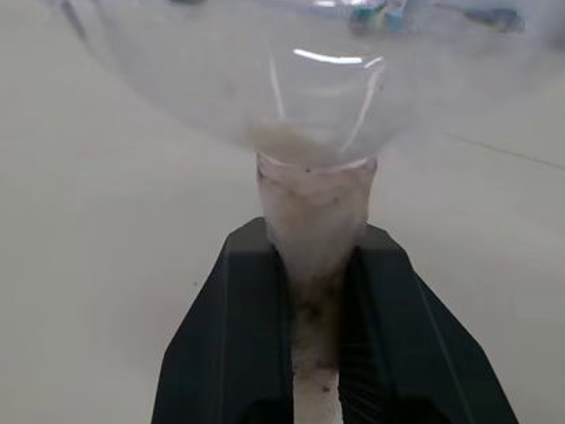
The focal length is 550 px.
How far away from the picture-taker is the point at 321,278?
7.8 centimetres

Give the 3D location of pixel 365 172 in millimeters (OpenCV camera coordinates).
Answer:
(11, -5, 74)

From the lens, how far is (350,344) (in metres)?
0.077

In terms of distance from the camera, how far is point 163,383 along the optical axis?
0.063 metres

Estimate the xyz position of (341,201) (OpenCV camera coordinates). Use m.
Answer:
(0.008, -0.001, 0.072)

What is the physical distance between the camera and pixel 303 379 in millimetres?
87

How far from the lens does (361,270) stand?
0.077 meters

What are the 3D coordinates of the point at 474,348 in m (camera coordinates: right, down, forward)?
(0.023, 0.017, 0.068)

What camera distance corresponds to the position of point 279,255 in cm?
7.8

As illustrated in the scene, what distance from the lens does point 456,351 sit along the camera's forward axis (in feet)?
0.222

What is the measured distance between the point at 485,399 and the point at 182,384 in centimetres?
3.5

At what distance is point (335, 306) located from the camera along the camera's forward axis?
3.20 inches

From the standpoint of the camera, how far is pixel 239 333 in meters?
0.065
